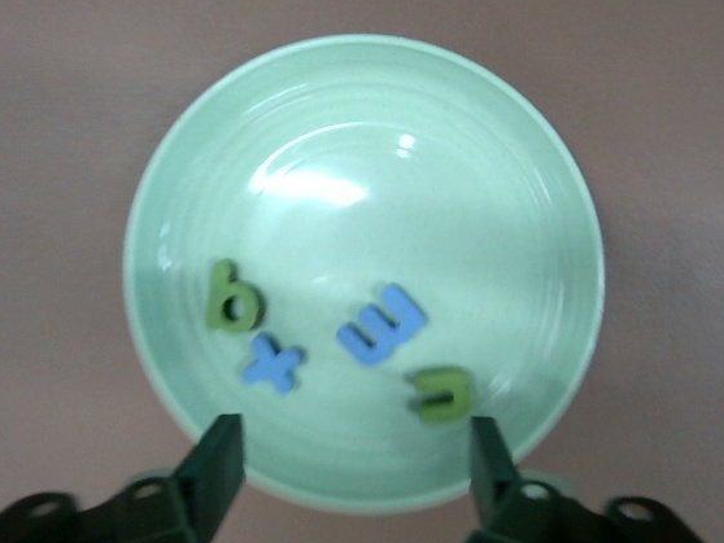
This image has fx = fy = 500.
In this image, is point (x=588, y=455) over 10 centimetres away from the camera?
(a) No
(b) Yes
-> (b) Yes
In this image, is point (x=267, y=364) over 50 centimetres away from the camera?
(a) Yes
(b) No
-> (b) No
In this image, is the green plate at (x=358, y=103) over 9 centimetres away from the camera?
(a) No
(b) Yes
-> (b) Yes
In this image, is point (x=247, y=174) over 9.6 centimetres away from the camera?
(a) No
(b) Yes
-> (b) Yes
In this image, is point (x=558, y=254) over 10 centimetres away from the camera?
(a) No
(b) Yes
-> (b) Yes
